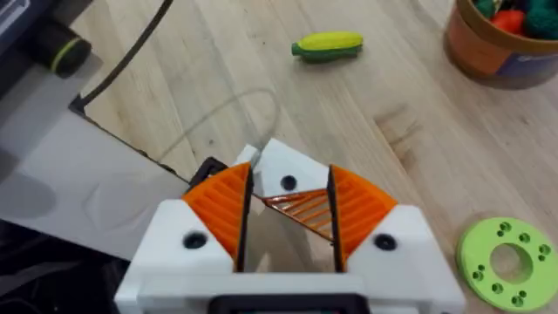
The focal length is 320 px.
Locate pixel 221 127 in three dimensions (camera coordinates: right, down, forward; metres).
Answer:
(-0.084, -0.034, 0.432)

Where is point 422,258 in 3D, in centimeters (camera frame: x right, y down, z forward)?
(5.4, 4.1, 12.3)

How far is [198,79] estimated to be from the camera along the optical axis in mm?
461

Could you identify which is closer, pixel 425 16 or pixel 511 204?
pixel 511 204

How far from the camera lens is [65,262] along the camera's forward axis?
0.294 m

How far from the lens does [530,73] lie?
35.8 cm

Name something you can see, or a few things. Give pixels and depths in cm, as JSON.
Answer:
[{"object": "bucket", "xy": [499, 44], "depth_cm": 31.5}, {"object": "vegetable", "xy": [329, 45], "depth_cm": 40.9}, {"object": "holder", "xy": [287, 178], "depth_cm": 21.4}]

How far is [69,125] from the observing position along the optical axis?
0.487 feet

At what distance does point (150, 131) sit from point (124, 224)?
296 mm

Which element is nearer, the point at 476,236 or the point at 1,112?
the point at 1,112

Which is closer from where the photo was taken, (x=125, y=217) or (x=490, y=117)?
(x=125, y=217)

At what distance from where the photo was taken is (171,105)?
45.5 cm

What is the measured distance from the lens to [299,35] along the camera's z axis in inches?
17.91

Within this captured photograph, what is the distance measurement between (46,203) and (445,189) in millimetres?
365

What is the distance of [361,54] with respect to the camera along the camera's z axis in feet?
1.409

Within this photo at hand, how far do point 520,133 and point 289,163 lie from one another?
0.311 meters

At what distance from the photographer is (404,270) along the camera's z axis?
117mm

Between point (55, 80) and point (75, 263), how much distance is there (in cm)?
24.2
